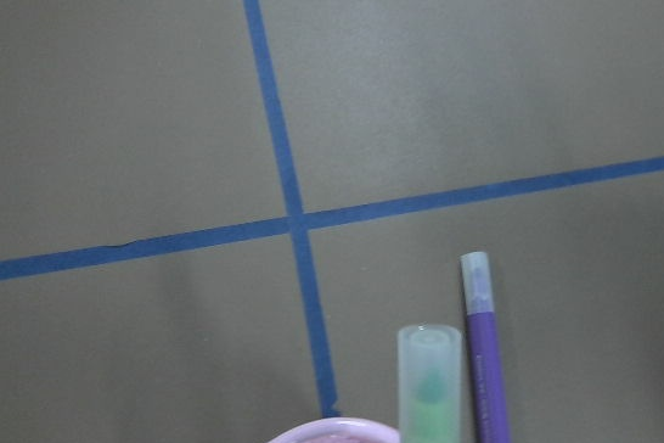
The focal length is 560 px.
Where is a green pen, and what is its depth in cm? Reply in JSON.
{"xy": [431, 347], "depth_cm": 15.1}
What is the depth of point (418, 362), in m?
0.15
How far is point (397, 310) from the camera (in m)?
0.33
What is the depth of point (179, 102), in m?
0.34
